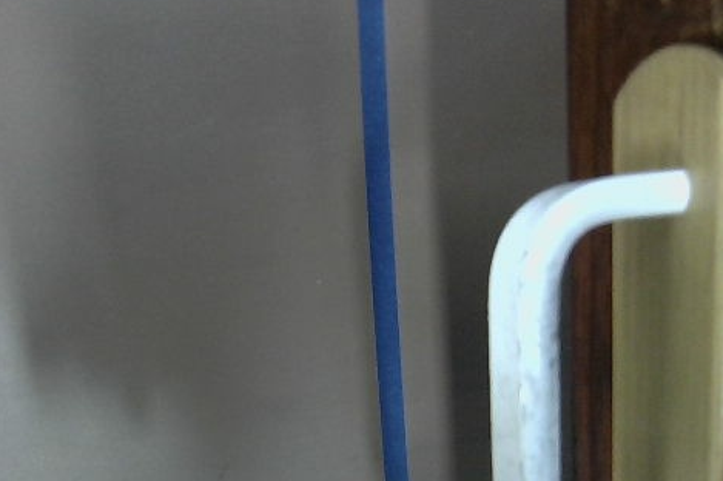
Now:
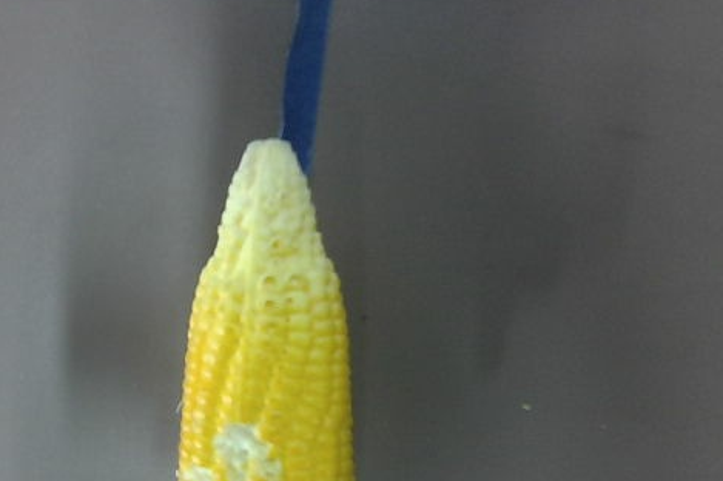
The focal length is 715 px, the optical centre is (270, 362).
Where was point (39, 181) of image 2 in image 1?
out of view
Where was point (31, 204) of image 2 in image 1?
out of view
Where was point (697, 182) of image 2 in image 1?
[34, 242]
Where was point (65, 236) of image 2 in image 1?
out of view
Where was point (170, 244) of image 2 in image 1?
out of view
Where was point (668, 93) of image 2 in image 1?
out of view
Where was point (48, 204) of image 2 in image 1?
out of view
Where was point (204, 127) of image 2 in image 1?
out of view
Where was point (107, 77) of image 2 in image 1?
out of view
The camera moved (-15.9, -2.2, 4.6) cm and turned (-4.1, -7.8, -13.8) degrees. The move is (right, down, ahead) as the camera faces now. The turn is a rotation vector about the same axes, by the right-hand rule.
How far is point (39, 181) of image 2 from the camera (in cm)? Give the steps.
In image 1: out of view, so can't triangulate
Depth by eye: about 20.5 cm
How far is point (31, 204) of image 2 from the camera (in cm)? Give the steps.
In image 1: out of view, so can't triangulate
Depth by eye: about 20.7 cm
